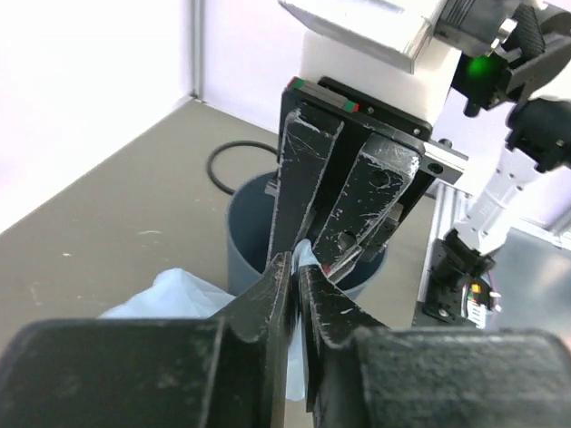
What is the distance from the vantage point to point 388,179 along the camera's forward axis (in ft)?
0.424

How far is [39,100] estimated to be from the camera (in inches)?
24.23

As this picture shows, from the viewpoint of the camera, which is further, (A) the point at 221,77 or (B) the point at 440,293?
(A) the point at 221,77

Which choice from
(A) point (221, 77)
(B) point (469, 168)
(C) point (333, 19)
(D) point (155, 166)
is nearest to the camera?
(C) point (333, 19)

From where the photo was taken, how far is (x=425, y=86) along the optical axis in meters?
0.122

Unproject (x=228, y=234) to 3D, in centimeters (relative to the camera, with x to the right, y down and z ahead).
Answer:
(-6.1, 2.2, 38.2)

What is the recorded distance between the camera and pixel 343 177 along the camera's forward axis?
5.78 inches

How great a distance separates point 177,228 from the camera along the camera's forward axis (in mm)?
683

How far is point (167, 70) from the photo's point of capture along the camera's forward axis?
89.8 centimetres

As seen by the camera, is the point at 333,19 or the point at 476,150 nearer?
the point at 333,19

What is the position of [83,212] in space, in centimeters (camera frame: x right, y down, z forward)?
(-38.1, -0.3, 67.1)

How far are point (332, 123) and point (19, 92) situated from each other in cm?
65.5

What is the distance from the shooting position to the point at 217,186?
2.551 ft

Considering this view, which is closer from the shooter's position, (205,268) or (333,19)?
(333,19)

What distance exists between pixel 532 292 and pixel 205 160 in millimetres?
764

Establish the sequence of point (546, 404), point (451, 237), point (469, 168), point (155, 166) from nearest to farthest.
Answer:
point (546, 404), point (451, 237), point (155, 166), point (469, 168)

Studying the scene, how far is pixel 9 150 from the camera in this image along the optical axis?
60.1 cm

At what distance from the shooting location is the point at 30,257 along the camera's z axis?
592mm

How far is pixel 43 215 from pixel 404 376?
0.771 metres

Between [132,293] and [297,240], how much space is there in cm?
50.2

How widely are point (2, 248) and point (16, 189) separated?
0.112 m

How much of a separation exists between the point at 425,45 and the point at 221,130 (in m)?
0.861

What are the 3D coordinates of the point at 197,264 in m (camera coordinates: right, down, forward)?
(-0.157, 0.090, 0.636)
